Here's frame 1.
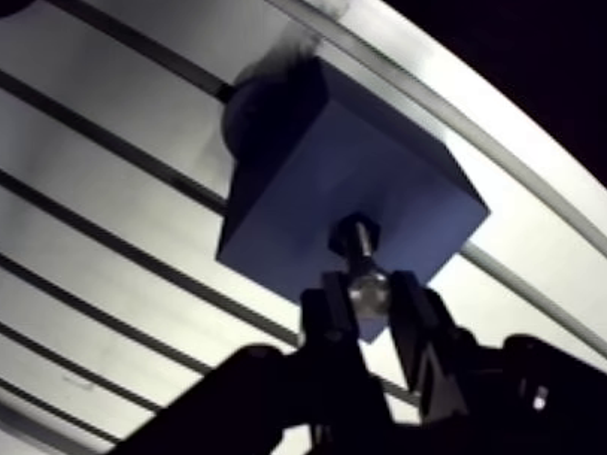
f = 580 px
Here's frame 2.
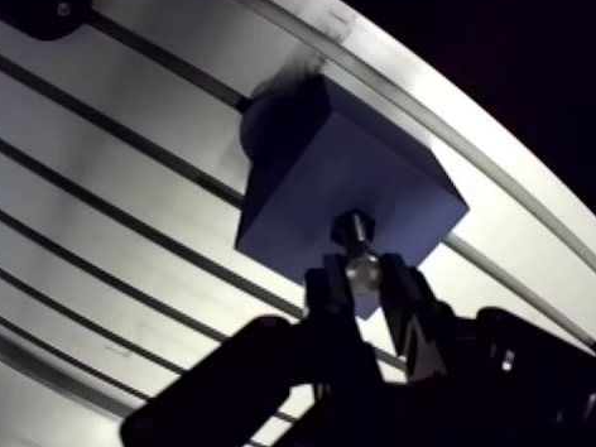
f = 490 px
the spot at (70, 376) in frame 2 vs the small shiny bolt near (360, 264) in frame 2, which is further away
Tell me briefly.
The farther one is the spot at (70, 376) in frame 2.
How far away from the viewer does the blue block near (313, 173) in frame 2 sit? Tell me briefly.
The camera is 192 mm from the blue block near (313, 173) in frame 2.
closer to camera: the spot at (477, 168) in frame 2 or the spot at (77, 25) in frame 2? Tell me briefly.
It's the spot at (77, 25) in frame 2.
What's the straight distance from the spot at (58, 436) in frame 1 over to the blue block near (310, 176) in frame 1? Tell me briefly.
I get 295 mm.
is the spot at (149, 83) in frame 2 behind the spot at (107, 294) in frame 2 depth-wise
No.
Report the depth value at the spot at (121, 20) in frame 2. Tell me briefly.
Approximately 224 mm.
